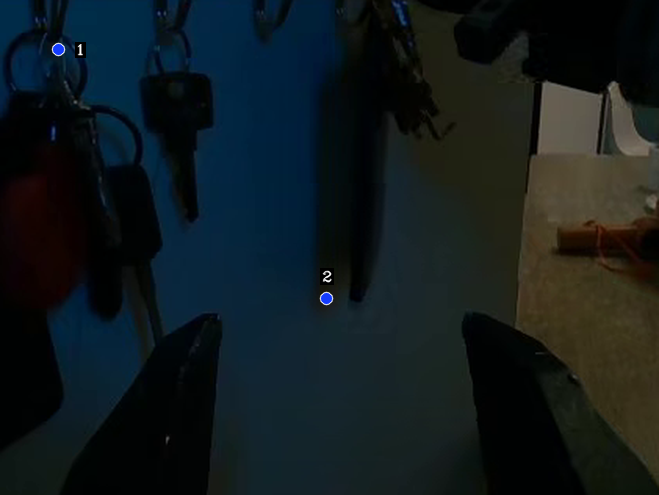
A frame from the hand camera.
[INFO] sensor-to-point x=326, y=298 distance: 11 inches
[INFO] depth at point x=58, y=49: 7 inches
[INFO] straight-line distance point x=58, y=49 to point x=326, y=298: 6 inches
